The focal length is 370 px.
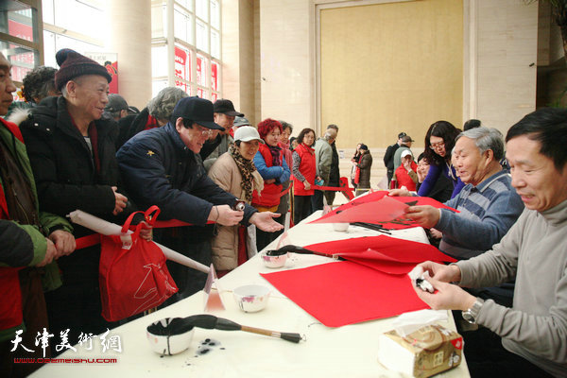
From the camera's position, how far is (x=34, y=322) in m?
1.43

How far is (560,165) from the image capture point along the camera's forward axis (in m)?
1.12

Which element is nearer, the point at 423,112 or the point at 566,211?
the point at 566,211

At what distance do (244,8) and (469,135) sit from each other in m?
12.9

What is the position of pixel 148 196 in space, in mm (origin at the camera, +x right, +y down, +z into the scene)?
(-738, 39, 2043)

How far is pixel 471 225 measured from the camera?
5.97 ft

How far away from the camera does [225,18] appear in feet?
42.1

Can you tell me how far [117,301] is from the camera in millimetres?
1561

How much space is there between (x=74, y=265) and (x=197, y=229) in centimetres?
86

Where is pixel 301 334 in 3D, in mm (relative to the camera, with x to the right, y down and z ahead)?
(55, 432, 1108)

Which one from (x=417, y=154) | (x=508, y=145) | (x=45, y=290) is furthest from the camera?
(x=417, y=154)

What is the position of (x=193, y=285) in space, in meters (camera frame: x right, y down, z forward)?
(-0.63, 0.67, 2.59)

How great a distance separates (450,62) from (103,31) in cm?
896

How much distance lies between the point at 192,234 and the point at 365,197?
46.1 inches

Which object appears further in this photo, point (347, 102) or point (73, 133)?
point (347, 102)

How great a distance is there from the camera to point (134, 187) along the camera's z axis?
2.09 m

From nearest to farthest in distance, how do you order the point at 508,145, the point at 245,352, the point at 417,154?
1. the point at 245,352
2. the point at 508,145
3. the point at 417,154

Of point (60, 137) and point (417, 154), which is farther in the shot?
point (417, 154)

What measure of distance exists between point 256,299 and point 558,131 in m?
1.06

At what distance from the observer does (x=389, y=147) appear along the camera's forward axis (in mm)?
7785

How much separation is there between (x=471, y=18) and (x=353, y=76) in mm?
3439

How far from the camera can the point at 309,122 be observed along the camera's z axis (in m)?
11.2

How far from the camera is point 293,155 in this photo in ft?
18.1
